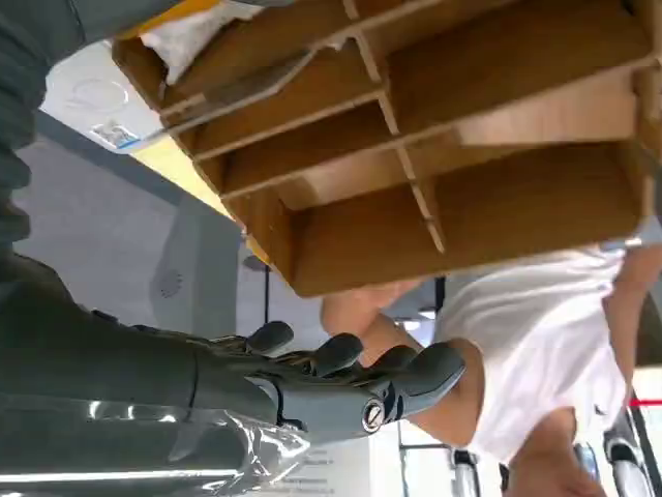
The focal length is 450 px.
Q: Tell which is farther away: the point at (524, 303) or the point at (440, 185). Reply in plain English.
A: That would be the point at (524, 303).
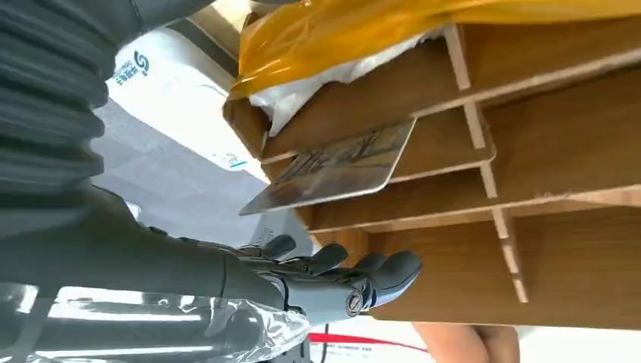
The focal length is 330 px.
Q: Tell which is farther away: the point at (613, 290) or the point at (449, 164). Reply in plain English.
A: That would be the point at (613, 290).
